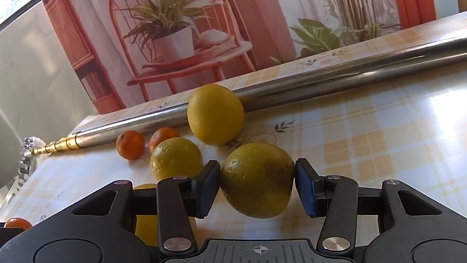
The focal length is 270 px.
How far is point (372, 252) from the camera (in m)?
0.052
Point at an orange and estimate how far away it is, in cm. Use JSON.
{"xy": [130, 143], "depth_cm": 29.7}
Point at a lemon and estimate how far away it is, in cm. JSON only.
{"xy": [214, 109], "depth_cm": 24.4}
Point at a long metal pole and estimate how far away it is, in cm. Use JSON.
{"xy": [388, 65], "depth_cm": 24.2}
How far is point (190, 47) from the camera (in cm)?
74.2
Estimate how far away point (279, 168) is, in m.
0.127
